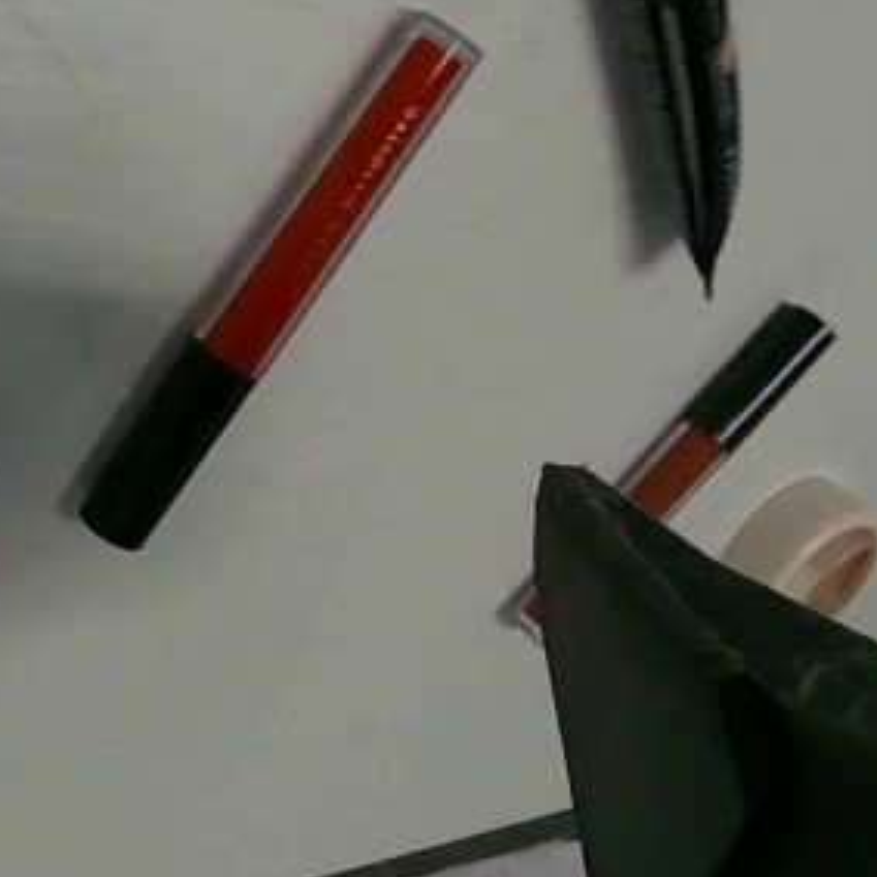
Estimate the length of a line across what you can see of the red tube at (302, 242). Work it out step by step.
True span ≈ 10.6 cm
Endpoints: (100, 537), (449, 29)
Span in pixels = √((449 − 100)² + (537 − 29)²) = 616 px
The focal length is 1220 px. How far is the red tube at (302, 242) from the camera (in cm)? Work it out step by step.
Depth = focal length × true span / span in pixels = 1220 × 10.6 / 616 = 21.0 cm
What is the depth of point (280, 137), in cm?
19.9
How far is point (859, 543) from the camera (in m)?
0.345
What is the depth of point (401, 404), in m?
0.246
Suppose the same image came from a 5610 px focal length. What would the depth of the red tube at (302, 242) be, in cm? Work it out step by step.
Depth = focal length × true span / span in pixels = 5610 × 10.6 / 616 = 96.5 cm
